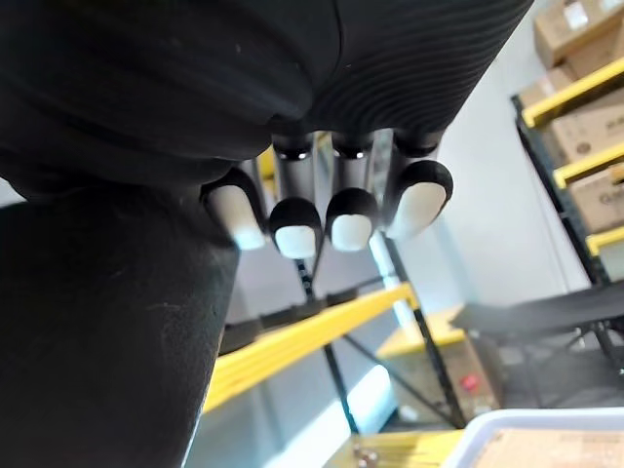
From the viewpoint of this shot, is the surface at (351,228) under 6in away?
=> yes
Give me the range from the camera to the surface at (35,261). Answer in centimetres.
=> I'd say 6.2cm.
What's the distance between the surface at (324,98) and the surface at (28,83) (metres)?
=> My estimate is 0.057m.
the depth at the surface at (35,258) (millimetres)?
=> Close to 62mm.
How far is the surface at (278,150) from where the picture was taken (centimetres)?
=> Roughly 10.3cm from the viewpoint.
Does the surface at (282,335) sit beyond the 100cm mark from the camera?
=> no
